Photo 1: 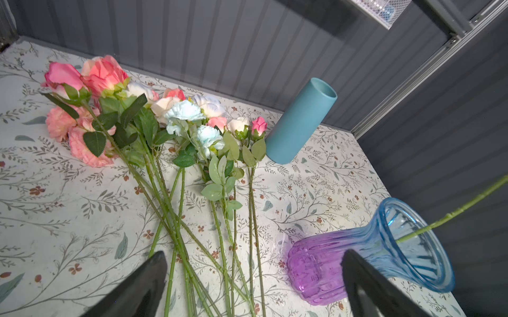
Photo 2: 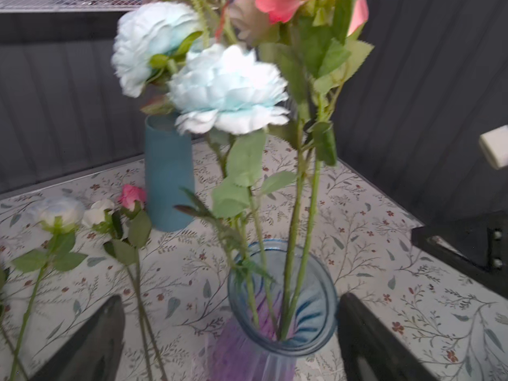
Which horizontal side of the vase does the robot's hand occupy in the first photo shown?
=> left
